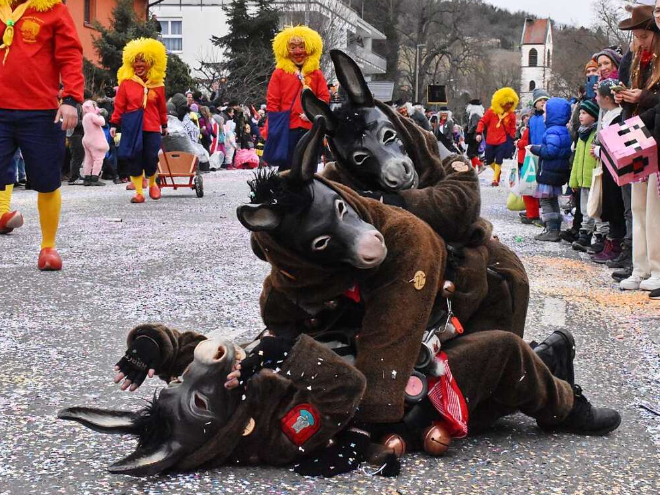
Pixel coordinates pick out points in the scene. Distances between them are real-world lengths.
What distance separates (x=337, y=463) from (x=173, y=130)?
45.4ft

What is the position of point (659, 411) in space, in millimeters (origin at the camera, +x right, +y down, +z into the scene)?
(1320, 657, 3805)

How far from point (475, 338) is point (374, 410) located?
505mm

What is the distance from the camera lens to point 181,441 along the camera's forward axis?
278 centimetres

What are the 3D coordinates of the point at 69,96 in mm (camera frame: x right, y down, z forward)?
(-1878, -1088, 6834)

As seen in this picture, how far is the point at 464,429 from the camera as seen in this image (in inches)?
120

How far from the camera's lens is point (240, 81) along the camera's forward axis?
3780 centimetres

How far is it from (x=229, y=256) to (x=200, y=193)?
6.84 meters

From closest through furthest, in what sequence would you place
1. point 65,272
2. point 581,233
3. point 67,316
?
1. point 67,316
2. point 65,272
3. point 581,233

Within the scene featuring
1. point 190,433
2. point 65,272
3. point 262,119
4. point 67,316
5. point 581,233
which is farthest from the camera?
point 262,119

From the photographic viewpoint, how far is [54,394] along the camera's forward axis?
3846 millimetres

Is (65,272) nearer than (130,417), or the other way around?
(130,417)

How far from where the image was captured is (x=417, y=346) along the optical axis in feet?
9.47

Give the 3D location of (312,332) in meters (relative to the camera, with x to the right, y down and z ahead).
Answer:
(-0.06, 0.28, 3.10)

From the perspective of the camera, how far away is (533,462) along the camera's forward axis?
308 cm

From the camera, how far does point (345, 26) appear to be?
5599cm

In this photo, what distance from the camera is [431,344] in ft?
9.86

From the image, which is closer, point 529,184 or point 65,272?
point 65,272

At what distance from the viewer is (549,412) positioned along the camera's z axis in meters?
3.28

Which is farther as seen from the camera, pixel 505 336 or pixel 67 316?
pixel 67 316

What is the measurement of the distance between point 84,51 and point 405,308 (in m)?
32.9

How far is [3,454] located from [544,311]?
3840mm

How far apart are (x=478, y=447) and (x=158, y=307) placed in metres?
3.05
